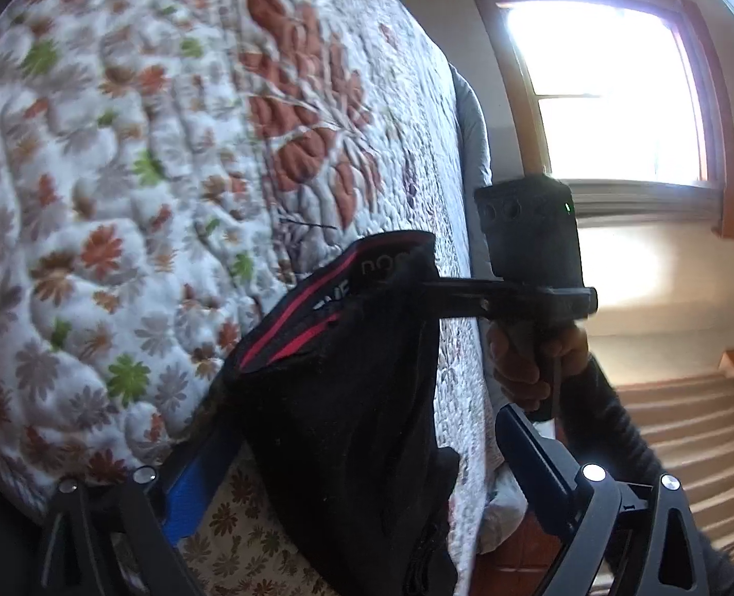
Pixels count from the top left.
(1) quick q: the spot at pixel (288, 141) farther from cam than the spot at pixel (191, 443)? Format: JSON
Solution: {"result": true}
(2) Is it the spot at pixel (217, 192) or the spot at pixel (157, 137) that's closer to the camera? Format: JSON
Solution: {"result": "spot at pixel (157, 137)"}
(3) Estimate the true distance between the spot at pixel (191, 443) and the spot at pixel (217, 192). (in inches) Format: JSON
Solution: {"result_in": 3.6}
(4) Could you estimate how far the spot at pixel (525, 185) is from the camera, in inches? Format: JSON
Solution: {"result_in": 8.0}
(5) What's the distance to the spot at pixel (331, 66) from the camera position, in inches? Format: JSON
Solution: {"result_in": 7.4}
